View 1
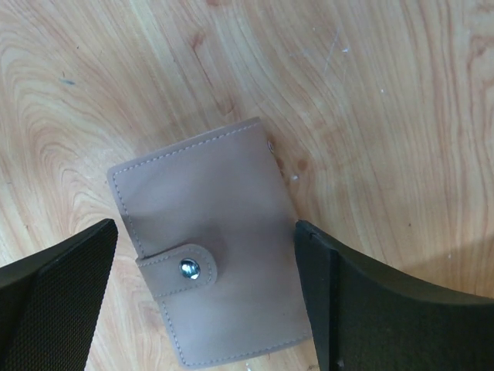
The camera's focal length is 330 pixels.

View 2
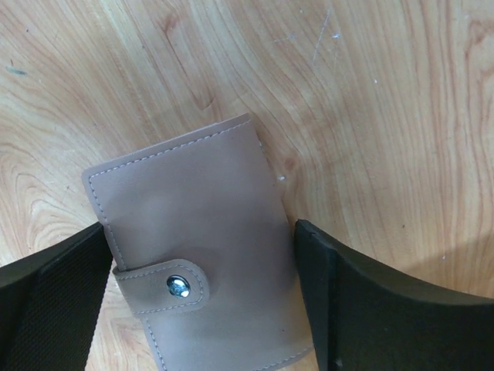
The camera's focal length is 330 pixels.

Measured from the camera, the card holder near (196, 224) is 127 millimeters away.
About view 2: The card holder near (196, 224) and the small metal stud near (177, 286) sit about 26 millimeters from each other.
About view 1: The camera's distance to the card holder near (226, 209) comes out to 145 millimeters.
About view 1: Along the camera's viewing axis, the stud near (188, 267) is 145 millimeters out.
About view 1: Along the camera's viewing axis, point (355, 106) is 160 millimeters out.
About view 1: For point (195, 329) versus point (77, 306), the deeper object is point (195, 329).
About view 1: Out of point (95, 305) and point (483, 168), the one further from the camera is point (483, 168).
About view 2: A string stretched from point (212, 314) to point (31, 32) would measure 140 millimeters.
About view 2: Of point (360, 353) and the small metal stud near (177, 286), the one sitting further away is the small metal stud near (177, 286).
